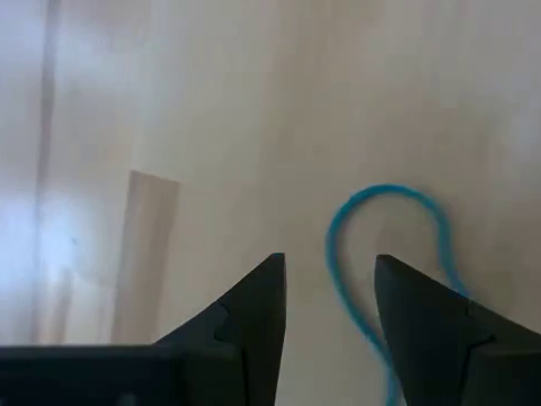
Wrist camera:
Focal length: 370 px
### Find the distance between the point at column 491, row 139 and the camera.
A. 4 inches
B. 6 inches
A

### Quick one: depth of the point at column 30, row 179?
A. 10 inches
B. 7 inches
B

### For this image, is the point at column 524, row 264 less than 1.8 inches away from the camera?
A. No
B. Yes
A

